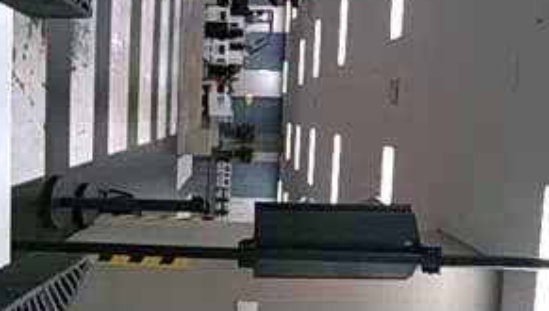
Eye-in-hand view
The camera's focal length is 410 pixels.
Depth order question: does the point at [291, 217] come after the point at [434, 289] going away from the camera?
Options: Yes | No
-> No
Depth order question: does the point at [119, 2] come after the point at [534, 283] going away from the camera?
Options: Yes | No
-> Yes
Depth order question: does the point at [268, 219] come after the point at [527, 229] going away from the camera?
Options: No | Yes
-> No
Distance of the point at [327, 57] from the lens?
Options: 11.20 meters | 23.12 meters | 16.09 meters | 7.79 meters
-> 7.79 meters
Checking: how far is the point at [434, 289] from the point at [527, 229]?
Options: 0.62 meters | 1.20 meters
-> 0.62 meters
